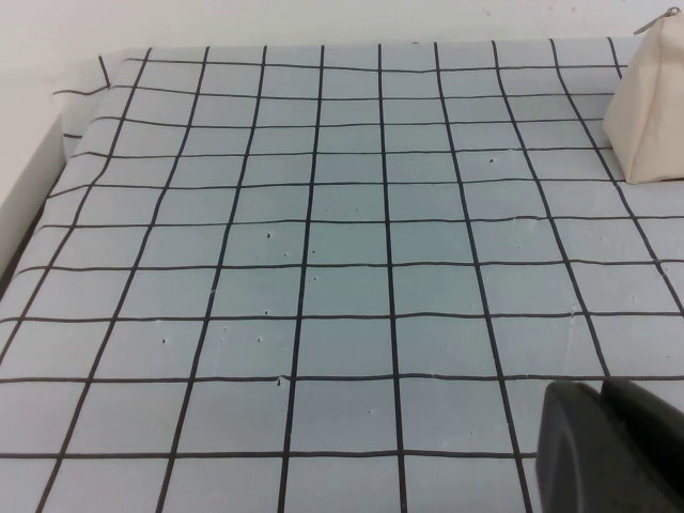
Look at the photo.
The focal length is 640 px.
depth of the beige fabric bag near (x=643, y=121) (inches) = 17.5
